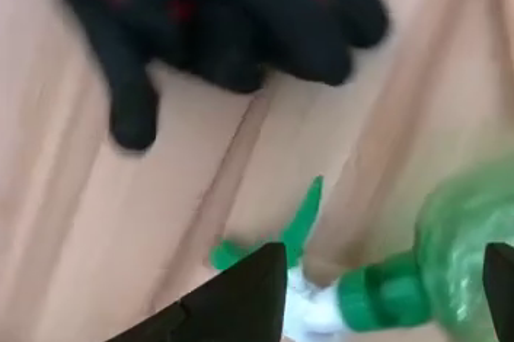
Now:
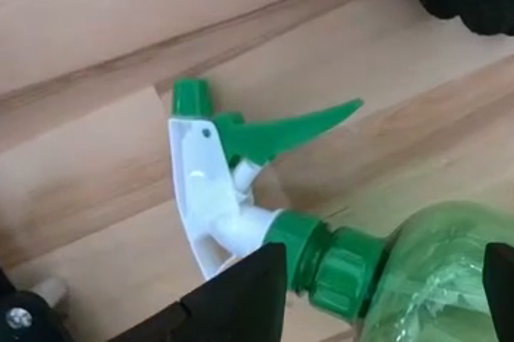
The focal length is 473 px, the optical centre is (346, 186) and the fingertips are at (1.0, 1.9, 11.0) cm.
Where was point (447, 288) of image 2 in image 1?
[467, 256]
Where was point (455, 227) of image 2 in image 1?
[450, 202]
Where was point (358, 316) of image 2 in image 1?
[433, 315]
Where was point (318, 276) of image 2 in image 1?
[390, 307]
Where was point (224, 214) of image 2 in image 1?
[305, 312]
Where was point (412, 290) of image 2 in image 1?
[445, 273]
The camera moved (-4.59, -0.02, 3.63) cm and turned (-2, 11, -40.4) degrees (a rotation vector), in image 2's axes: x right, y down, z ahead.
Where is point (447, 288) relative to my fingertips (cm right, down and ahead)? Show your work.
In image 1: (467, 256)
Lens distortion: small
Corrected for the turn = (467, 256) rotated by (2, -11, 40.4) degrees = (314, 269)
Parallax in x = 314 - 447 = -133 px
Pixels from centre = 314 - 346 = -32 px
Depth = (focal length * move right - pixels from centre * move ahead) / parallax = (473 * (-4.59) - (-32) * 3.63) / (-133) = (-2171.07 - (-116.16)) / (-133) = -2054.91 / (-133) = 15.5 cm
Right of the camera = (x - centre x) * depth / focal length = (447 - 346) * 15.5 / 473 = 3.3 cm
Down from the camera = (y - centre y) * depth / focal length = (288 - 186) * 15.5 / 473 = 3.3 cm
From the fingertips = (right, down, depth) - fingertips = (3.3, 3.3, 15.5) - (1.0, 1.9, 11.0) = (2.3, 1.4, 4.5) cm
Is that point where the fingertips would close? no
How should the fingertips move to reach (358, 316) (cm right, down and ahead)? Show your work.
In image 1: (433, 315)
Lens distortion: small
Corrected for the turn = (433, 315) rotated by (2, -11, 40.4) degrees = (251, 294)
Parallax in x = 251 - 358 = -107 px
Pixels from centre = 251 - 346 = -95 px
Depth = (focal length * move right - pixels from centre * move ahead) / parallax = (473 * (-4.59) - (-95) * 3.63) / (-107) = (-2171.07 - (-344.85)) / (-107) = -1826.22 / (-107) = 17.1 cm
Right of the camera = (x - centre x) * depth / focal length = (358 - 346) * 17.1 / 473 = 0.4 cm
Down from the camera = (y - centre y) * depth / focal length = (316 - 186) * 17.1 / 473 = 4.7 cm
From the fingertips = (right, down, depth) - fingertips = (0.4, 4.7, 17.1) - (1.0, 1.9, 11.0) = (-0.6, 2.8, 6.1) cm
Is that point where the fingertips would close? no
